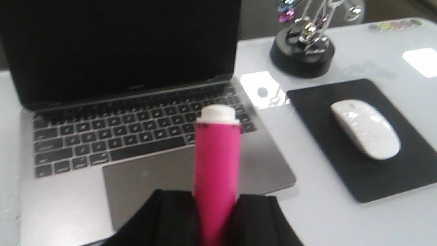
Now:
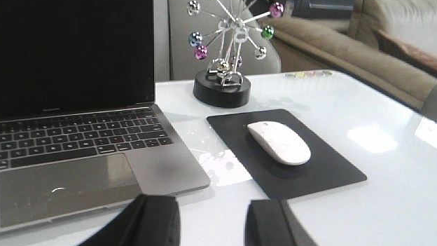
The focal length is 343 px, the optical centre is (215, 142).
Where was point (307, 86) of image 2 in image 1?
[393, 43]
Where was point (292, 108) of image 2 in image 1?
[376, 76]
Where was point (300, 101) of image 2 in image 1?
[386, 67]
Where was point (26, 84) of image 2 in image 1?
[113, 64]
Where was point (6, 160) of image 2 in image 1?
[106, 151]
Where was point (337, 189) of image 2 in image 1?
[424, 188]
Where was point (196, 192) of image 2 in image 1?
[282, 189]
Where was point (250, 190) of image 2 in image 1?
[335, 187]
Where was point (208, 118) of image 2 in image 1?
[288, 93]
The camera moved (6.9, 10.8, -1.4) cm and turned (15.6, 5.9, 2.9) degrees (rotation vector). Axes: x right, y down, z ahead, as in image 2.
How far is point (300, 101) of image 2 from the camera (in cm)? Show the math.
Same point in image 1: (386, 67)
Lens distortion: small
With the camera's turn undone = (386, 67) rotated by (-15.6, -5.9, -2.9) degrees = (339, 156)
Parallax in y = 156 - 101 = 55 px
Pixels from centre = 156 - 142 = 14 px
Depth = (focal length · move down - pixels from centre · move ahead) / parallax = (343 · 10.8 - 14 · (-1.4)) / 55 = (3704.4 - (-19.6)) / 55 = 3724 / 55 = 67.7 cm
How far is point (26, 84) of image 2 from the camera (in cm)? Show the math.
Same point in image 1: (113, 64)
Lens distortion: small
With the camera's turn undone = (113, 64) rotated by (-15.6, -5.9, -2.9) degrees = (74, 164)
Parallax in y = 164 - 84 = 80 px
Pixels from centre = 164 - 142 = 22 px
Depth = (focal length · move down - pixels from centre · move ahead) / parallax = (343 · 10.8 - 22 · (-1.4)) / 80 = (3704.4 - (-30.8)) / 80 = 3735.2 / 80 = 46.7 cm
